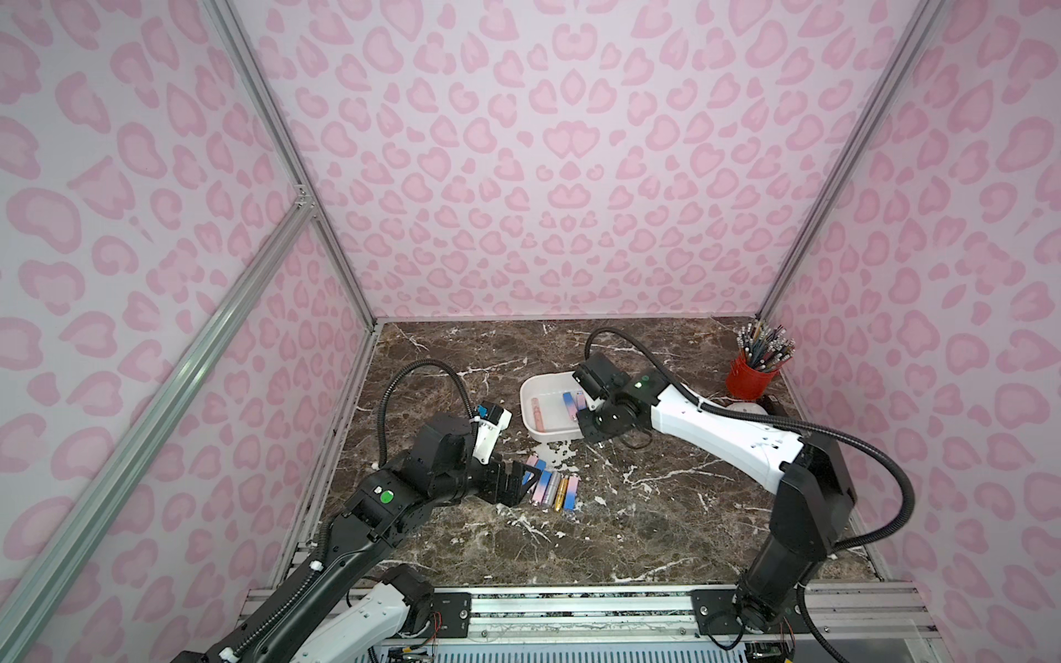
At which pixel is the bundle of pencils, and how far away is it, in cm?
(767, 348), 92.6 cm
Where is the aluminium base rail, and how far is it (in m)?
(567, 618), 0.759 m
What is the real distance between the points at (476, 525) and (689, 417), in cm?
53.2
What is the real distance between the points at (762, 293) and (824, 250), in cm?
21.4
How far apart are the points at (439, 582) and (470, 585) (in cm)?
6.1
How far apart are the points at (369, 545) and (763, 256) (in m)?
1.136
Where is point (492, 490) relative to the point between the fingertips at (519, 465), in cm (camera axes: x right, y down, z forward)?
-3.4, 1.0, -10.1
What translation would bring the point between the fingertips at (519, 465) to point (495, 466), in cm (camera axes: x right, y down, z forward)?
-2.9, -2.7, -10.3
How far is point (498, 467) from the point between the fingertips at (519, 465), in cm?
11.3
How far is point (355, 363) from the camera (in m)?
1.204
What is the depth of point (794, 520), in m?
0.461
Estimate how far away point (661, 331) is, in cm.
121.0
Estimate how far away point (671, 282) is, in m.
1.187
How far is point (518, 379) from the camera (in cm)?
110.0
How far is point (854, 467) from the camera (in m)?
0.931
